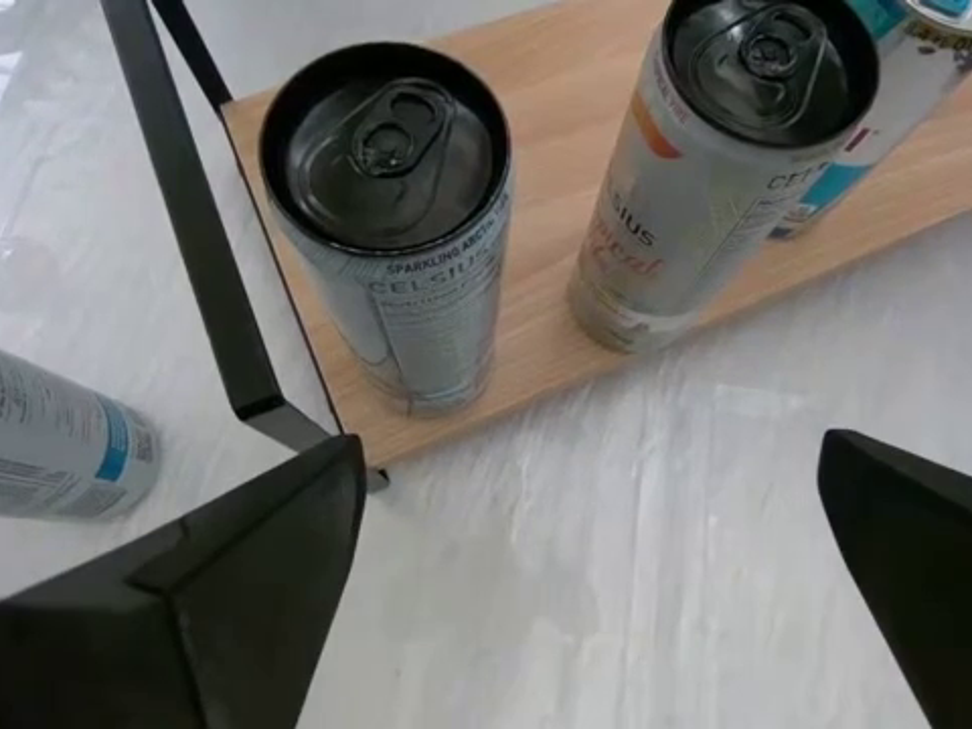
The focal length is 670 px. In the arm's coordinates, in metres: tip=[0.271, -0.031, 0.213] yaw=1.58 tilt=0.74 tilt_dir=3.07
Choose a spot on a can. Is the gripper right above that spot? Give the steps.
Can: at (760, 69)
Going straight down, the gripper lands at: (519, 576)
Offset right in the picture ≈ 0.046 m
Offset up in the picture ≈ 0.102 m
Picture right, in the arm's axes = (cos(yaw), sin(yaw)) = (cos(1.58), sin(1.58)) = (-0.009, 1.000)
Picture up, in the arm's axes = (-sin(yaw), cos(yaw)) = (-1.000, -0.009)
Move = offset right × picture right + offset up × picture up = 0.046 × (-0.009, 1.000) + 0.102 × (-1.000, -0.009) = (-0.102, 0.045) m
Goal = tip + move = (0.271, -0.031) + (-0.102, 0.045) = (0.169, 0.014) m
Length of the move = √((-0.102)² + 0.045²) = 0.111 m
Lined up (within 0.02 m)? 0.111 ≥ 0.02, so no
